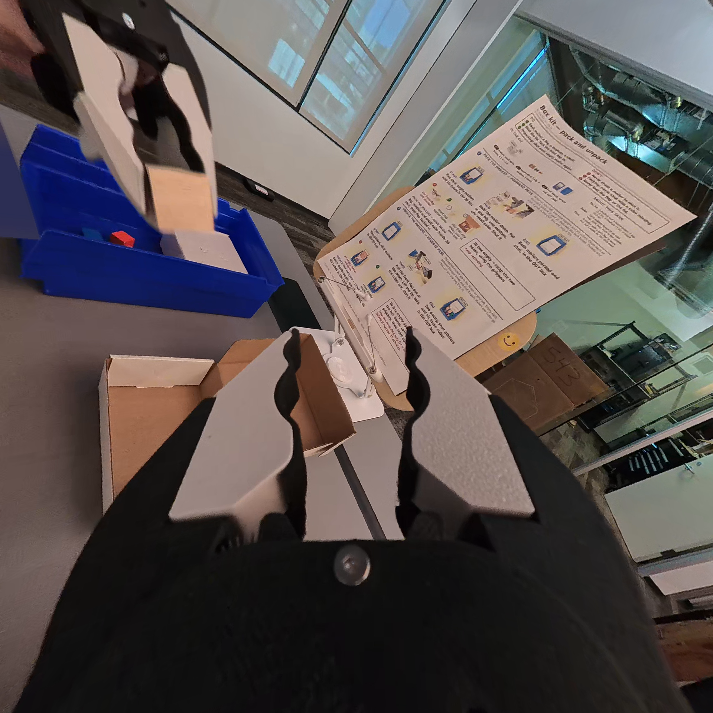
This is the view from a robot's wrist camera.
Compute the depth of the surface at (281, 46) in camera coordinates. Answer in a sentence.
The camera is separated from the surface at (281, 46) by 230.8 centimetres.
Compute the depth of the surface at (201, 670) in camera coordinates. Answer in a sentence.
The camera is separated from the surface at (201, 670) by 4.0 centimetres.
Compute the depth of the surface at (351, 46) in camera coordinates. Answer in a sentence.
The camera is separated from the surface at (351, 46) by 252.0 centimetres.
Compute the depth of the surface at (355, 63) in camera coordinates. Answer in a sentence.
The camera is separated from the surface at (355, 63) by 261.6 centimetres.
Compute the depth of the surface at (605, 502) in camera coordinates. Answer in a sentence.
The camera is separated from the surface at (605, 502) by 362.3 centimetres.
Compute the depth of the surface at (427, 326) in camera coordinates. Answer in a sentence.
The camera is separated from the surface at (427, 326) by 43.2 centimetres.
